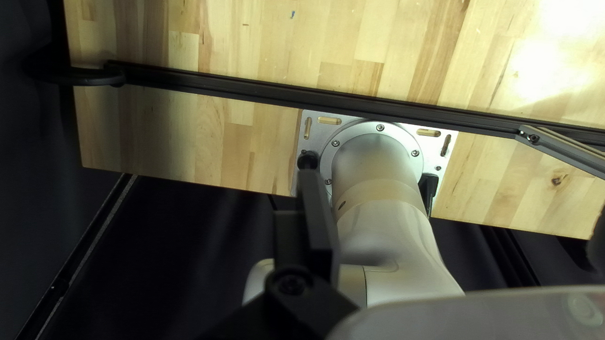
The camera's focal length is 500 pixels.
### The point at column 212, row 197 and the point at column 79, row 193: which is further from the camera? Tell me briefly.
The point at column 212, row 197 is farther.

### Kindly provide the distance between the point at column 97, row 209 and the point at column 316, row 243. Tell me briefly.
It's about 84.6 cm.

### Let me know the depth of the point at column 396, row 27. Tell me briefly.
The depth is 55.0 cm.

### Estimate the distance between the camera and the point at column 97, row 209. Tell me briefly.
It's roughly 86.5 cm from the lens.

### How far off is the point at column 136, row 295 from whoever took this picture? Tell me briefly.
Its depth is about 77.3 cm.

